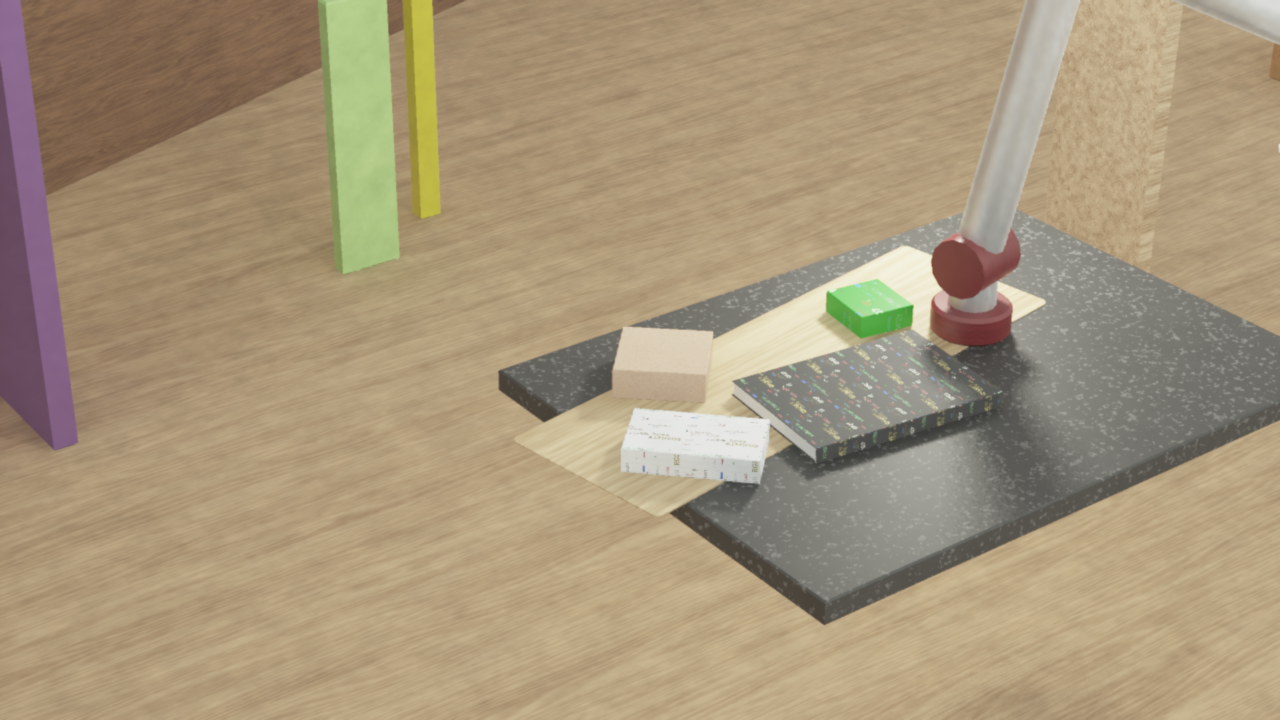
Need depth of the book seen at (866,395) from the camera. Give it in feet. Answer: 8 ft.
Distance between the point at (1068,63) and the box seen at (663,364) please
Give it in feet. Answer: 5 ft.
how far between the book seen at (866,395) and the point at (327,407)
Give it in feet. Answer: 6 ft.
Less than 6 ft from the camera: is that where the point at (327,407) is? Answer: No.
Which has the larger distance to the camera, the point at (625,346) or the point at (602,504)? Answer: The point at (602,504).
